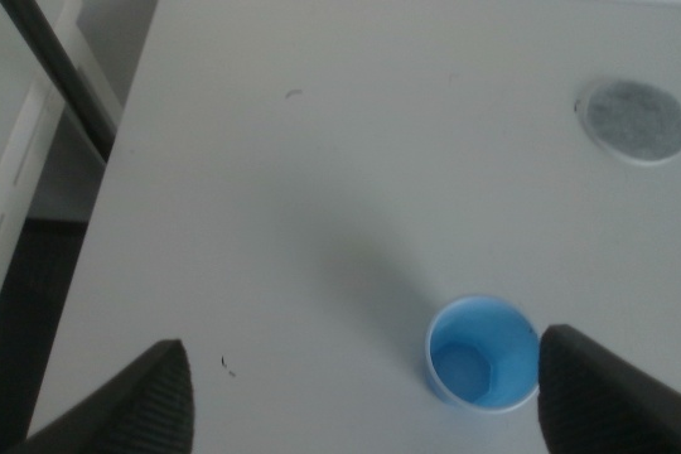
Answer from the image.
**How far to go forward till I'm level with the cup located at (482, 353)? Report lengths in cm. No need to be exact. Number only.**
25

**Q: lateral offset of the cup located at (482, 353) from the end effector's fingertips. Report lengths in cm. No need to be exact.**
right: 9

